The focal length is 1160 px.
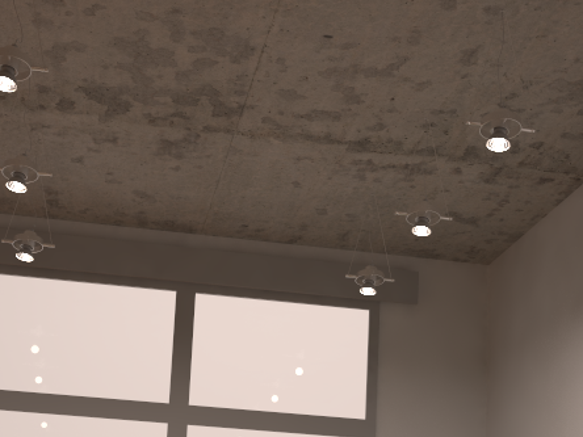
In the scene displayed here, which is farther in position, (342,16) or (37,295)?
(37,295)

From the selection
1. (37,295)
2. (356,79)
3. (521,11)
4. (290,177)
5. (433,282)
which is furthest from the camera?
(433,282)

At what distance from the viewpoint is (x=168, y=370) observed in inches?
229

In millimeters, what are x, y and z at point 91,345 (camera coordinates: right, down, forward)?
(-1004, 631, 5786)

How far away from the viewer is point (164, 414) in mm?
5728

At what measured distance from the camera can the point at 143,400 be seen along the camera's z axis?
5737 mm

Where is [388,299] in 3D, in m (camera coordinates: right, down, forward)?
(0.51, 0.43, 6.12)

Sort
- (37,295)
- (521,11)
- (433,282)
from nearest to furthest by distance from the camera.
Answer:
(521,11)
(37,295)
(433,282)

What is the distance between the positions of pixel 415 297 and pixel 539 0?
2499 mm

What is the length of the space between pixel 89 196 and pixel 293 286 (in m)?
1.14

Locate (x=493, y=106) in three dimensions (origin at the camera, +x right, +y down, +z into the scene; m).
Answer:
(0.77, -0.41, 4.61)

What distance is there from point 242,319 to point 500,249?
1.39m

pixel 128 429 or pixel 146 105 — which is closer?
pixel 146 105

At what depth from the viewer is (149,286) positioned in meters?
5.94

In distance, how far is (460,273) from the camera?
6.30 m

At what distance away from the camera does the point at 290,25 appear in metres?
4.11

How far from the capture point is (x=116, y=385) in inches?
226

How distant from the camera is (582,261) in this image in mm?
5143

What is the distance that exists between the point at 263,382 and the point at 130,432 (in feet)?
2.38

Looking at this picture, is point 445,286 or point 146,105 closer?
point 146,105

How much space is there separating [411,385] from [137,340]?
1.45 m

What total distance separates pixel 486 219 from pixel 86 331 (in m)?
2.05

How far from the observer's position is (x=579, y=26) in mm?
4046
